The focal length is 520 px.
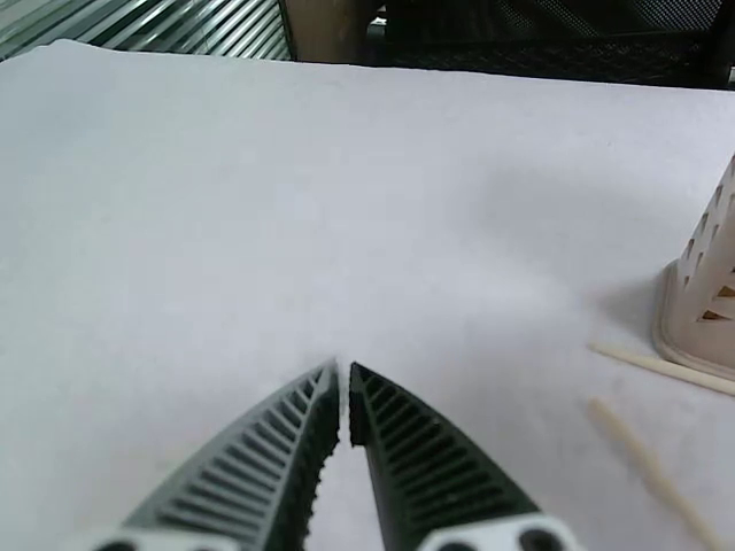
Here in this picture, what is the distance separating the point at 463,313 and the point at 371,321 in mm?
47

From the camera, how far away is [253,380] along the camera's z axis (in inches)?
9.71

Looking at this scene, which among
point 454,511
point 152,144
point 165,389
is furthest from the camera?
point 152,144

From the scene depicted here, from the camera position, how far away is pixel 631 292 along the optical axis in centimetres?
26.4

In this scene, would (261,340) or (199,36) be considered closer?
(261,340)

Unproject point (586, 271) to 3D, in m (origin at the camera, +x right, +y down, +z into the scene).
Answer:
(0.115, -0.003, 0.275)

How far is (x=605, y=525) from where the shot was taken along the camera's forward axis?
7.67 inches

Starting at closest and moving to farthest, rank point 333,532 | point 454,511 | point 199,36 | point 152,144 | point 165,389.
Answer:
point 454,511
point 333,532
point 165,389
point 152,144
point 199,36

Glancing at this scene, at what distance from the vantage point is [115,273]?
300 mm

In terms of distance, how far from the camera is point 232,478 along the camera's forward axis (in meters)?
0.091

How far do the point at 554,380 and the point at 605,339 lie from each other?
1.40 inches

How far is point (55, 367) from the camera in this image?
0.259m

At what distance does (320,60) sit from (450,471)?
1027mm

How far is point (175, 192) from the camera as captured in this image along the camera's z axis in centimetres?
34.5

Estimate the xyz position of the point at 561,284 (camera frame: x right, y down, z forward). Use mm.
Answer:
(100, 4, 270)

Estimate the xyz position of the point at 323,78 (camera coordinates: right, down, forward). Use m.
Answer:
(-0.037, -0.163, 0.427)

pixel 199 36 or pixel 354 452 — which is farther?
pixel 199 36

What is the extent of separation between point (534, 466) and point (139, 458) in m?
0.167

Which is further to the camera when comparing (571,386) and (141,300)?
(141,300)

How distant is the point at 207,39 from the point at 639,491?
0.820m

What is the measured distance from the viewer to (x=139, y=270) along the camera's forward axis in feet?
0.985

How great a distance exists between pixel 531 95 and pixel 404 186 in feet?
0.446

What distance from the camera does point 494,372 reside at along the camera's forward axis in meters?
0.240
